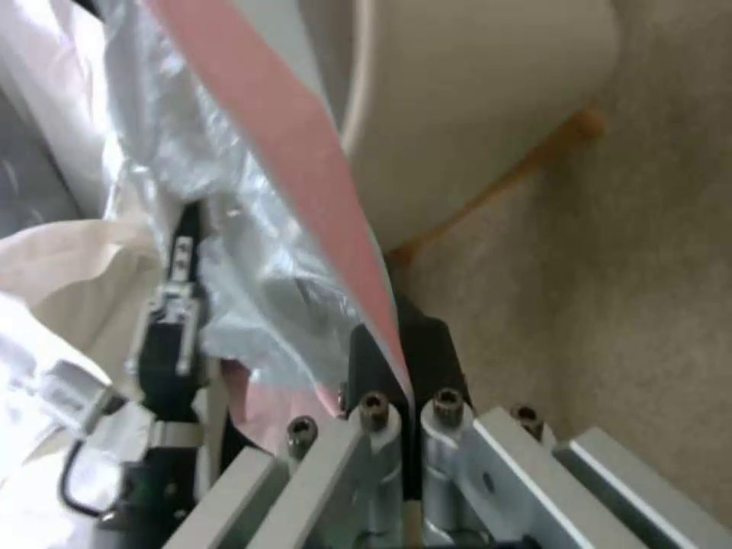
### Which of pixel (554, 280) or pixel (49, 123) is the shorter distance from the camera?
pixel (554, 280)

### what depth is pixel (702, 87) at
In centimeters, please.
42.5 centimeters

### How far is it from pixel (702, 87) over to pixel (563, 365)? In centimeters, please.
29.0 centimeters

